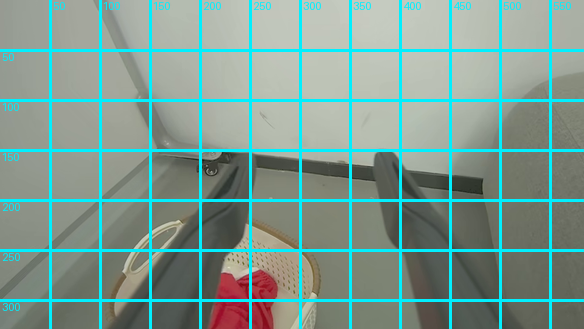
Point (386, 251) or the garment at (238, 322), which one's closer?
garment at (238, 322)
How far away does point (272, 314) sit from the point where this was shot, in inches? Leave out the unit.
21.2
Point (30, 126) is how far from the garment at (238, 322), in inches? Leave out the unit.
21.3
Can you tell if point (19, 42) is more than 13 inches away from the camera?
Yes
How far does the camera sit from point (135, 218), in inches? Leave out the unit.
31.4
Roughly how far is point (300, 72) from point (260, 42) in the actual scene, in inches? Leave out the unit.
4.1
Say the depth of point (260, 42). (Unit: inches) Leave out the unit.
24.2
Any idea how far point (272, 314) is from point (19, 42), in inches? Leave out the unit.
26.7
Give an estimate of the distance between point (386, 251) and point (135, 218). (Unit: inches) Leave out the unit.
24.7
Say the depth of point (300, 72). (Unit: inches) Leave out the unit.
24.8
